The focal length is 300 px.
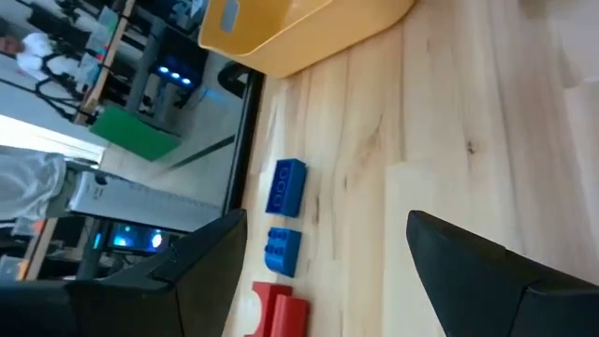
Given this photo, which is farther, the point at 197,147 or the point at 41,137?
the point at 41,137

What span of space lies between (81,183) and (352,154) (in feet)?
3.859

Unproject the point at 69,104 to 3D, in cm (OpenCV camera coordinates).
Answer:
(-245.6, -70.9, 316.7)

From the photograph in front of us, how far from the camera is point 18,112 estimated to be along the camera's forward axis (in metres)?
3.228

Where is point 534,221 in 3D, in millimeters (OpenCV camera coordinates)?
(145, 31, 187)

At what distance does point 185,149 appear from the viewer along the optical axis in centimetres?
318.7

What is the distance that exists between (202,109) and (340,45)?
307.9 cm

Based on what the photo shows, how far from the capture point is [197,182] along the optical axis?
2713mm

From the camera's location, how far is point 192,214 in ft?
4.650

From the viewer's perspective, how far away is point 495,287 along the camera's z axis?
65 mm

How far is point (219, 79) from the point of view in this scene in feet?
1.765

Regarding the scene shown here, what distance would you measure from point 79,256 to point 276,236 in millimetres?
3051

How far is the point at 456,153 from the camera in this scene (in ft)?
0.774

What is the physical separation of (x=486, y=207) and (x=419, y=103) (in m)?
0.110

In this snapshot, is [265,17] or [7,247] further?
[7,247]

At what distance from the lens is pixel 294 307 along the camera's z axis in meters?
0.280

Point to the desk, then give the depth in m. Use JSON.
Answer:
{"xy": [449, 140], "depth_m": 0.243}

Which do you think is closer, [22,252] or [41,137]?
[22,252]
